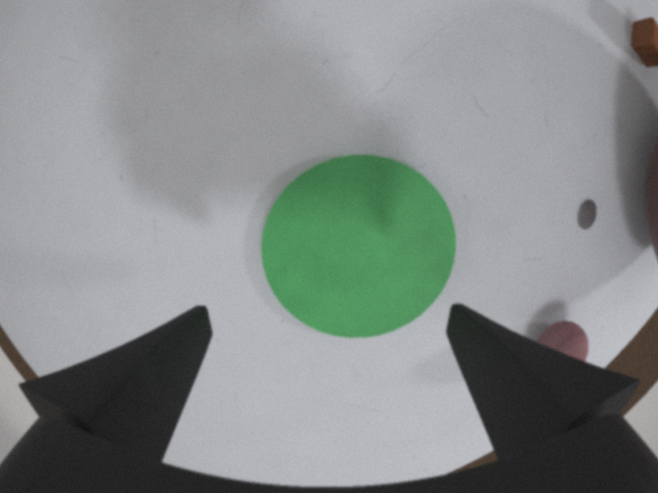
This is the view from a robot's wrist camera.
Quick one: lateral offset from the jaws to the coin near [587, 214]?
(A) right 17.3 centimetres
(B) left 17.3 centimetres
A
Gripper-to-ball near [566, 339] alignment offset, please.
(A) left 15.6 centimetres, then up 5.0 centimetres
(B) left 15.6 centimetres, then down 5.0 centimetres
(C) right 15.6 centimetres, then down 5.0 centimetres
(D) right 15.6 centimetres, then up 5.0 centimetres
C
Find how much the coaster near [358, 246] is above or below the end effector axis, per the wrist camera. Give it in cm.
up 1.0 centimetres
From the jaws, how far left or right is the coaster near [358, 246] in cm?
right 1.5 centimetres
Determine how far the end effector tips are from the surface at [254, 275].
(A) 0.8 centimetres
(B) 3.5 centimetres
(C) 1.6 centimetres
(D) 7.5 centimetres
D
